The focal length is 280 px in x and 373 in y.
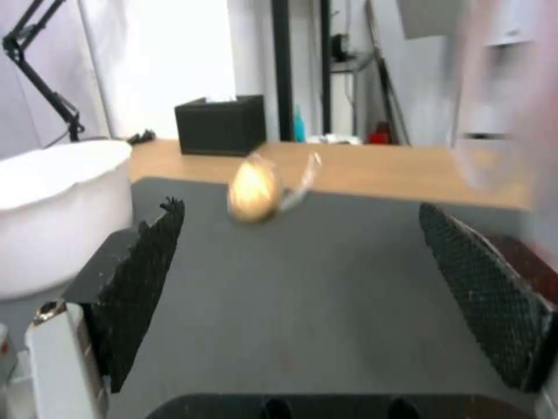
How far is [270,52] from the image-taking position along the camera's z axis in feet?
3.102

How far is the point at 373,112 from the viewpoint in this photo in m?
2.684

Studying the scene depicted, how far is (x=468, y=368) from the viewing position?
21.7 centimetres

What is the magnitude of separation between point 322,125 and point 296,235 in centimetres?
105.5

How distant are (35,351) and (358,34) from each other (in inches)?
112.96

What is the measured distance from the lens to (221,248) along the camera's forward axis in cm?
38.0

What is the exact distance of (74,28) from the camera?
0.897m

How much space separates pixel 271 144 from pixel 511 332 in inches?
27.41

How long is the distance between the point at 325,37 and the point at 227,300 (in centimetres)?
115.8

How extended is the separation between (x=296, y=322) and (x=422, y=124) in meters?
2.773

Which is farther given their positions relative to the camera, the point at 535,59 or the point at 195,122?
the point at 195,122

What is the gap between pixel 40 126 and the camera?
111.7 centimetres

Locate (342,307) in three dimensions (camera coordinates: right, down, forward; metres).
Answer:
(0.063, 0.075, 0.278)

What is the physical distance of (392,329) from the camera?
0.252 metres

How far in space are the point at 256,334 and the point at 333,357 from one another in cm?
7.3

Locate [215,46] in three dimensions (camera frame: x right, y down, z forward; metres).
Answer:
(-0.170, -0.324, 0.766)

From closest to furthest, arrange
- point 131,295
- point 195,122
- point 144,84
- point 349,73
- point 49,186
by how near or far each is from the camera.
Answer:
1. point 131,295
2. point 49,186
3. point 195,122
4. point 144,84
5. point 349,73

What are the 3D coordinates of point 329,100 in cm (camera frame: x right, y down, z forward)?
(24.2, -38.1, 135.6)

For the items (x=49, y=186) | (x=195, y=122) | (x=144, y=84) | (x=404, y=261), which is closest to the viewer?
(x=404, y=261)

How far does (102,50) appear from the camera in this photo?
0.926 m

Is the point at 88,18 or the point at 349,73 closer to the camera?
the point at 88,18

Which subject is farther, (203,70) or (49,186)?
(203,70)

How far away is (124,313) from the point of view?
8.0 cm
